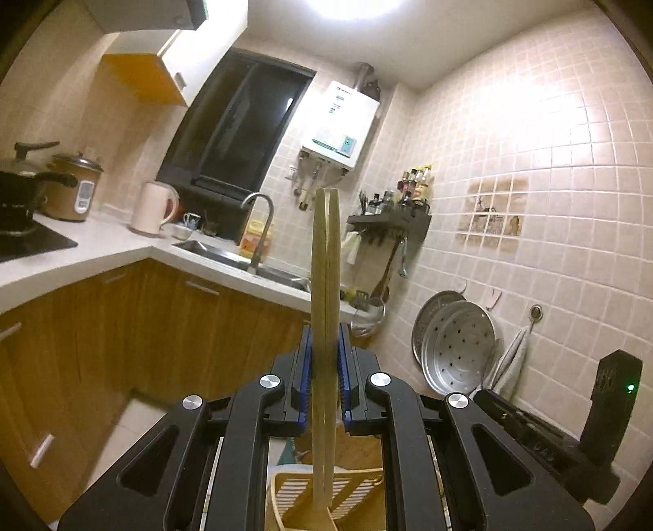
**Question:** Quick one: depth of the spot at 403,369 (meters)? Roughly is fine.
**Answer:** about 0.8 meters

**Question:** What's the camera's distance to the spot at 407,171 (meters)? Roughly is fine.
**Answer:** about 1.3 meters

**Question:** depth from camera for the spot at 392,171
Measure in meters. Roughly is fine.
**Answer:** about 1.4 meters

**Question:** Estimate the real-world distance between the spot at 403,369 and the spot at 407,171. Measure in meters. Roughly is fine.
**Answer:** about 1.0 meters

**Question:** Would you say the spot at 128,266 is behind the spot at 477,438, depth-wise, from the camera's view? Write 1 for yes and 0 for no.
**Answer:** 1

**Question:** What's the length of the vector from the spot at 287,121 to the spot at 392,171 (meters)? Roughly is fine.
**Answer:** about 0.8 meters

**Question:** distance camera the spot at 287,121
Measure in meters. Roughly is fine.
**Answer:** about 1.4 meters

